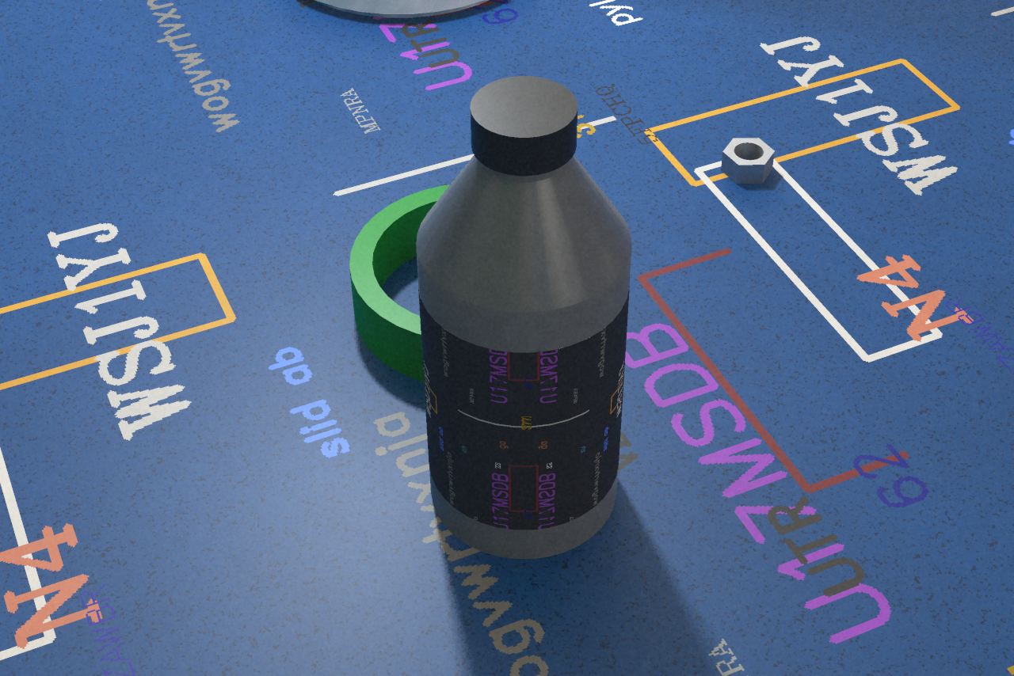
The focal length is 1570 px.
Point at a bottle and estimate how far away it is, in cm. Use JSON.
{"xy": [524, 331], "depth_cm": 45.3}
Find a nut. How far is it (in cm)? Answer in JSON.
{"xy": [747, 161], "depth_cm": 66.7}
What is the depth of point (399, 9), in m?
0.762
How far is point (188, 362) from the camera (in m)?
0.594
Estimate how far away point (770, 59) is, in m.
0.742
